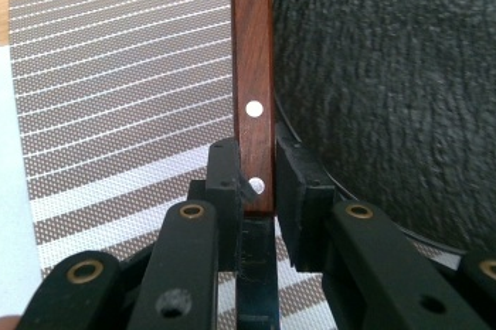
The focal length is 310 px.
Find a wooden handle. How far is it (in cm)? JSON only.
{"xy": [257, 115], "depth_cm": 10.3}
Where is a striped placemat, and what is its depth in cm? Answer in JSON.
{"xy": [122, 53], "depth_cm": 18.5}
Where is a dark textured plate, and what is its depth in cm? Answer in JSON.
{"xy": [401, 61], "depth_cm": 17.5}
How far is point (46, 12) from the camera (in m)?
0.198
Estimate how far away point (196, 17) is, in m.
0.195
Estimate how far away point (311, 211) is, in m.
0.077
